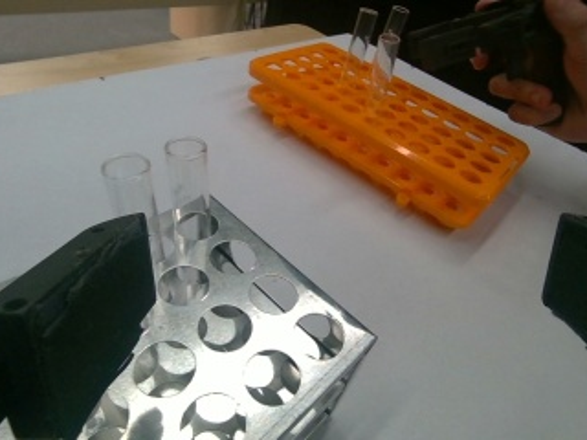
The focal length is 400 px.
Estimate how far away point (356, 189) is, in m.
0.337
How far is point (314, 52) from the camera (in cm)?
41.7
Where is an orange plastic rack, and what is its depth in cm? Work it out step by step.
Position in the image: (426, 151)
Endpoints: (249, 66), (500, 192)
Apparent size = √((500 − 249)² + (192 − 66)²) = 281 px
True size ≈ 24.0 cm
Distance = focal length × true size ÷ apparent size = 400 × 24.0 ÷ 281 = 34.2 cm
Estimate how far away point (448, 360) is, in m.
0.235
